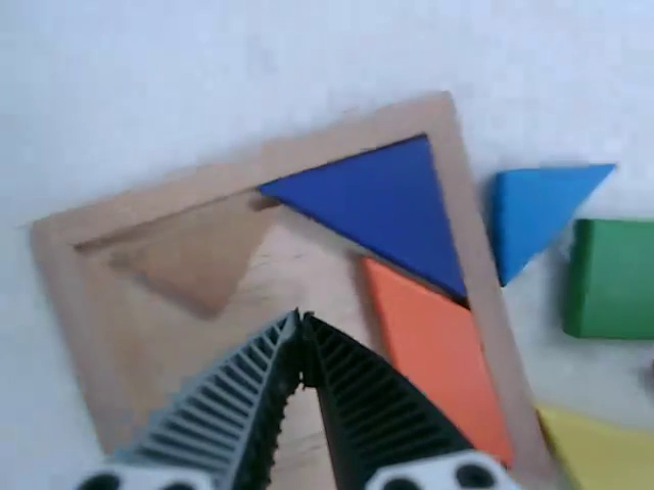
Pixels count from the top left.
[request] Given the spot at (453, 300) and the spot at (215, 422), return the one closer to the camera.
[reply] The spot at (215, 422).
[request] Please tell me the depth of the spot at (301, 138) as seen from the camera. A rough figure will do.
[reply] About 13 cm.
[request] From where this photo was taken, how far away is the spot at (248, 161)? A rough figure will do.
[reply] About 13 cm.
